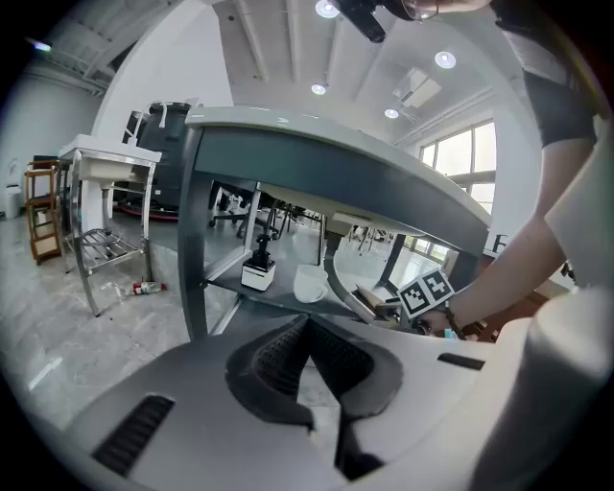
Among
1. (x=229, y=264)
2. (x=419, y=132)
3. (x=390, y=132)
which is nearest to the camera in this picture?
(x=229, y=264)

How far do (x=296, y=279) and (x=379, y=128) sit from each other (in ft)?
23.86

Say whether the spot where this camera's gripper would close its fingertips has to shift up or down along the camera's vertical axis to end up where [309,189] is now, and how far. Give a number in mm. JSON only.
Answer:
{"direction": "up", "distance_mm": 134}

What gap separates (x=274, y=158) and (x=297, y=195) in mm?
122

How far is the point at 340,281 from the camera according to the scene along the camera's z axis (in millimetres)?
403

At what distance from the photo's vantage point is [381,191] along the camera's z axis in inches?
7.92

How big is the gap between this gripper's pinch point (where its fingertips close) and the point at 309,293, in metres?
0.24

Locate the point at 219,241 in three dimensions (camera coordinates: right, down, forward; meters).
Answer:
(-0.623, -0.027, 0.945)

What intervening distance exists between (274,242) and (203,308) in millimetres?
986

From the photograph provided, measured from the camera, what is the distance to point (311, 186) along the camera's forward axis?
0.661ft

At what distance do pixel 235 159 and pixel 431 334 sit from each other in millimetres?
490

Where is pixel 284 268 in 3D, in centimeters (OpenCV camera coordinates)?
(-8.1, 8.8, 52.1)

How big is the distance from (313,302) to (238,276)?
8.79 inches

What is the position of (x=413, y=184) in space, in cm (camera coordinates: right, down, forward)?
(17.4, -9.9, 19.7)

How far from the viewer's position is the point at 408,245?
15.454ft

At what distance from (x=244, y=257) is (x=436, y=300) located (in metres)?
0.57

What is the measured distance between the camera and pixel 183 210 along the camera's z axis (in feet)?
0.67

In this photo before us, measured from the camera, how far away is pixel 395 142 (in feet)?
15.67

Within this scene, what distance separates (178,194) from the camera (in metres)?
0.96

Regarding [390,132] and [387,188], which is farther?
[390,132]

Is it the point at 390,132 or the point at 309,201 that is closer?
the point at 309,201

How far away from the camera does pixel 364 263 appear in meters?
1.47

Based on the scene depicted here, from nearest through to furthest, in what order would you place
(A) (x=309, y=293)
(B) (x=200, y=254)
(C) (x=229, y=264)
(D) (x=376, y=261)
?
(B) (x=200, y=254), (A) (x=309, y=293), (C) (x=229, y=264), (D) (x=376, y=261)

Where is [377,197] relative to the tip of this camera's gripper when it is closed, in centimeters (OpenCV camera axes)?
(10.1, -12.7, 9.4)

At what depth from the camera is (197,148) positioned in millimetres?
180

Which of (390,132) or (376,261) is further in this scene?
(390,132)

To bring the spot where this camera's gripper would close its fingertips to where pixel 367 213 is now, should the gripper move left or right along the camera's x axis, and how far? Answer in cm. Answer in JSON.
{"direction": "right", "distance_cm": 11.3}
